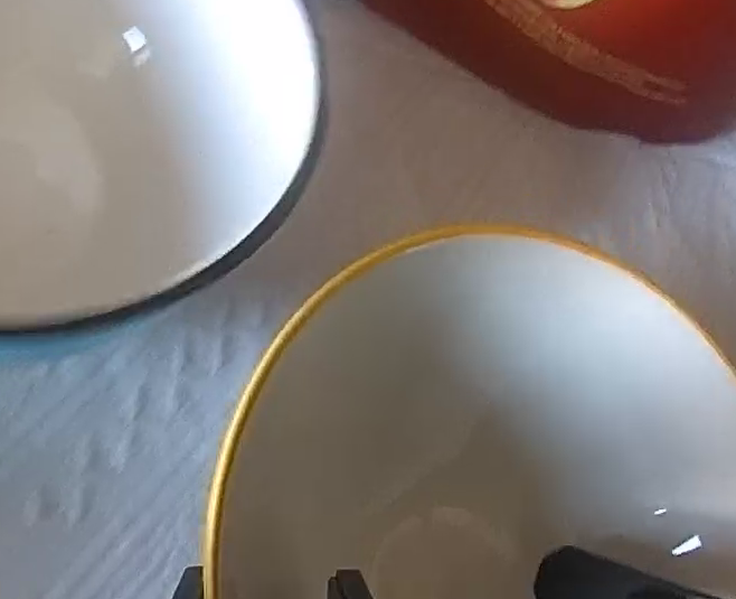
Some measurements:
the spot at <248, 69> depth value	184 millimetres
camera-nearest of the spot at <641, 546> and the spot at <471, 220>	The spot at <641, 546>
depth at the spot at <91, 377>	198 millimetres
